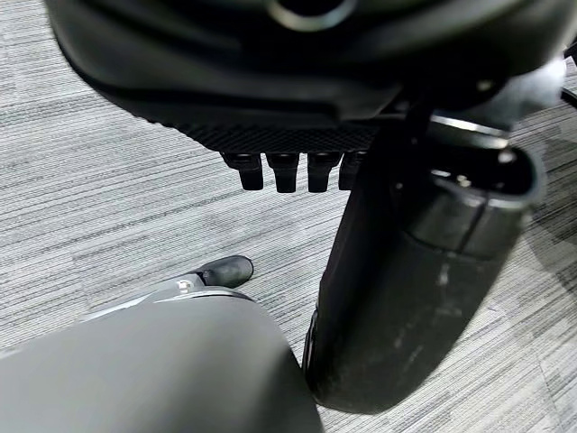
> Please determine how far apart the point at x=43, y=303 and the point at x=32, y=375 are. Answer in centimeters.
57.9
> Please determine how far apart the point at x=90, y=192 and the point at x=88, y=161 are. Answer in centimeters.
6.3
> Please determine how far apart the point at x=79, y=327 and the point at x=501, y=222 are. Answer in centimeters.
12.4
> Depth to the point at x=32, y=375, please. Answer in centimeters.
7.6
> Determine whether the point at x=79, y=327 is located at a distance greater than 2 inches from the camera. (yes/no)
yes
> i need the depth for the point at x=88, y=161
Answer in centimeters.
53.7
